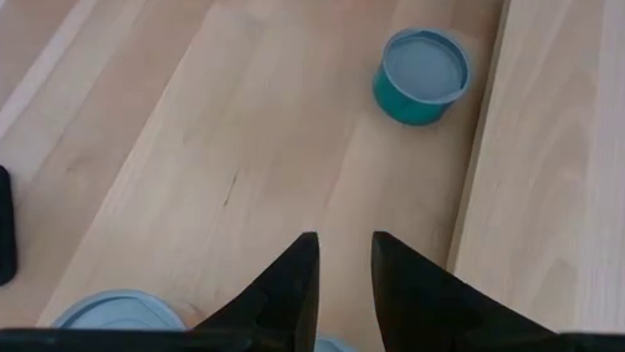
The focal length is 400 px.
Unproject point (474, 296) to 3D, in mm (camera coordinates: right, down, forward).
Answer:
(28, 21, 70)

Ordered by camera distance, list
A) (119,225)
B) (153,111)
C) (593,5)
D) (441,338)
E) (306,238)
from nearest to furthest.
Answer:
(441,338), (306,238), (119,225), (153,111), (593,5)

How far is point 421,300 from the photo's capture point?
0.229 ft

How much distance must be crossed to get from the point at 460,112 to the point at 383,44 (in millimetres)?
83

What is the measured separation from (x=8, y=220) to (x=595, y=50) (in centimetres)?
41.2

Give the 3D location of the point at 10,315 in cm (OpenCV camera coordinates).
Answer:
(-17.8, 8.2, 23.1)

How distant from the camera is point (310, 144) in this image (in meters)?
0.290

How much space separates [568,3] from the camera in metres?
0.304

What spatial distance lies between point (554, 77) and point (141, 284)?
1.003 ft

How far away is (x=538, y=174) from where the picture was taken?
0.250 meters

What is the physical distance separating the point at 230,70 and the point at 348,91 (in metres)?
0.091

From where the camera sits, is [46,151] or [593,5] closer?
[46,151]

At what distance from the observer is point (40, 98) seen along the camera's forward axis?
276 millimetres

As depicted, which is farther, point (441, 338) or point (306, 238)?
point (306, 238)

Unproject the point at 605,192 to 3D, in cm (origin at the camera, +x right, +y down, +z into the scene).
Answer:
(18.3, 1.0, 25.2)

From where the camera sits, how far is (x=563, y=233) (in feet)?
0.783

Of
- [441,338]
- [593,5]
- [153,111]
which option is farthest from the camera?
[593,5]

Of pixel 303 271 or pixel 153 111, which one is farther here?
pixel 153 111

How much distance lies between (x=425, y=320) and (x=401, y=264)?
0.056 feet

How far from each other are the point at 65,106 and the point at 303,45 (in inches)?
7.08

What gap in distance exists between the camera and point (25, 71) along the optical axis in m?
0.282

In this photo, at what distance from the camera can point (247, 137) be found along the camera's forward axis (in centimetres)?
28.6

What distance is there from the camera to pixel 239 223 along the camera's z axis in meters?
0.265
